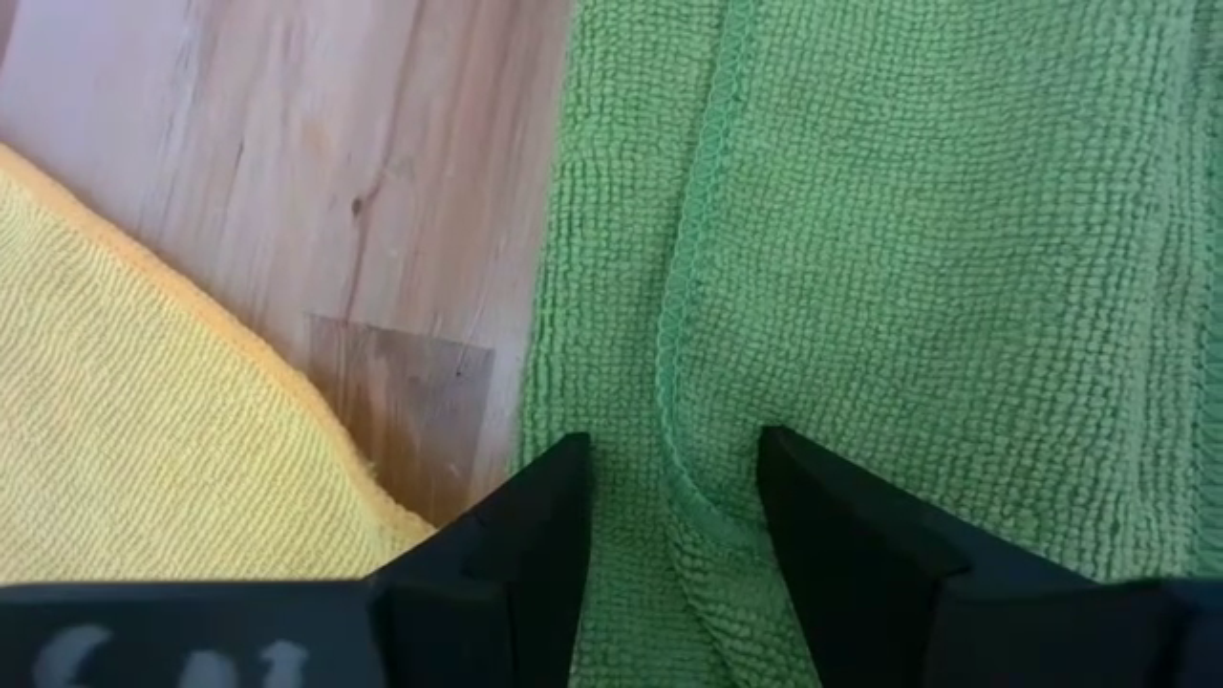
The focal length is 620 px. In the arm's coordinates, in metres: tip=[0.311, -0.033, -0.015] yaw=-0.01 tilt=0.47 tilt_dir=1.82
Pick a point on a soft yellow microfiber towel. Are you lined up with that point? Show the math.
Soft yellow microfiber towel: pixel (184, 474)
Spot straight below the gripper: (674, 458)
Gap right in the picture ~ -0.094 m
Gap up in the picture ~ -0.004 m
Picture right, in the arm's axes = (cos(yaw), sin(yaw)) = (cos(-0.01), sin(-0.01)) = (1.000, -0.010)
Picture up, in the arm's axes = (-sin(yaw), cos(yaw)) = (0.010, 1.000)
Move = gap right * picture right + gap up * picture up = -0.094 * (1.000, -0.010) + (-0.004) * (0.010, 1.000) = (-0.094, -0.003) m
Target = tip + move = (0.311, -0.033) + (-0.094, -0.003) = (0.217, -0.036) m
Distance to move = sqrt((-0.094)**2 + (-0.003)**2) = 0.094 m
Lined up (within 0.02 m)? 0.094 >= 0.02, so no
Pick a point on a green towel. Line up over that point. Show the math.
Green towel: pixel (881, 251)
Spot straight below the gripper: (674, 458)
Gap right in the picture ~ 0.036 m
Gap up in the picture ~ 0.035 m
Picture right, in the arm's axes = (cos(yaw), sin(yaw)) = (cos(-0.01), sin(-0.01)) = (1.000, -0.010)
Picture up, in the arm's axes = (-sin(yaw), cos(yaw)) = (0.010, 1.000)
Move = gap right * picture right + gap up * picture up = 0.036 * (1.000, -0.010) + 0.035 * (0.010, 1.000) = (0.036, 0.035) m
Target = tip + move = (0.311, -0.033) + (0.036, 0.035) = (0.347, 0.002) m
Distance to move = sqrt(0.036**2 + 0.035**2) = 0.050 m
Lined up before the move (within 0.02 m)? 0.050 >= 0.02, so no
